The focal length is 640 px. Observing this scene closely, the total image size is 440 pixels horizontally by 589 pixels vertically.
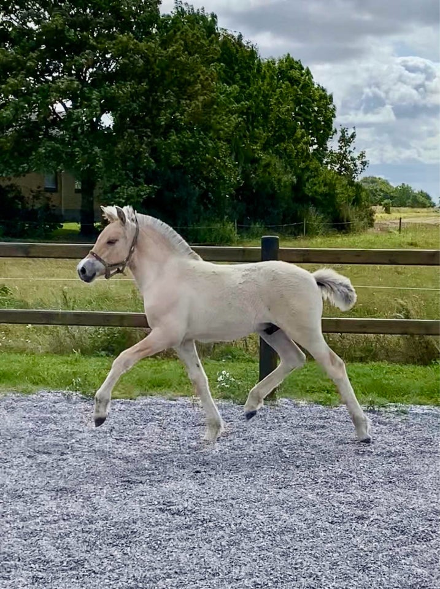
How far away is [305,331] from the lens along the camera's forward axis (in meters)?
4.06

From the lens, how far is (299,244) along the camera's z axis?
19.4 m

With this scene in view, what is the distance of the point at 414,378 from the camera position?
6.01 m

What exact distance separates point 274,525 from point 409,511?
73 centimetres

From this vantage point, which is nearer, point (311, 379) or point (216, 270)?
point (216, 270)

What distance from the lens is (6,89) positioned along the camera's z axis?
21062 mm

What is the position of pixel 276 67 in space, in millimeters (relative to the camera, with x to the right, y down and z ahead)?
(2910, -11720, 32812)

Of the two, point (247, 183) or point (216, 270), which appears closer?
point (216, 270)

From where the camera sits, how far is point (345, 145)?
32375 millimetres

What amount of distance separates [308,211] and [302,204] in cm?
108

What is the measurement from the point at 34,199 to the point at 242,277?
22109 millimetres

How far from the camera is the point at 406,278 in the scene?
42.4 ft

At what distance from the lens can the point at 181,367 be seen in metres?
6.40

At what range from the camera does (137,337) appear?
665cm

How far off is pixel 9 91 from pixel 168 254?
1934 cm

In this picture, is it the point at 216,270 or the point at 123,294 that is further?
the point at 123,294

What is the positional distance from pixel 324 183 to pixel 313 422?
24.3 m

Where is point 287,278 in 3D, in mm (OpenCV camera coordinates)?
(434, -101, 4094)

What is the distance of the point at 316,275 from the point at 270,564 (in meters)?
2.08

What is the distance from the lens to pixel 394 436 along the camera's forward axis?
447 centimetres

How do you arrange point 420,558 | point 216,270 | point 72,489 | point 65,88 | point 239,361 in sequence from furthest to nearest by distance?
point 65,88
point 239,361
point 216,270
point 72,489
point 420,558

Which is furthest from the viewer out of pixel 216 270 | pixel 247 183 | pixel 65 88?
pixel 247 183

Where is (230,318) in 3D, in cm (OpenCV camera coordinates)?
(7, 15, 406)
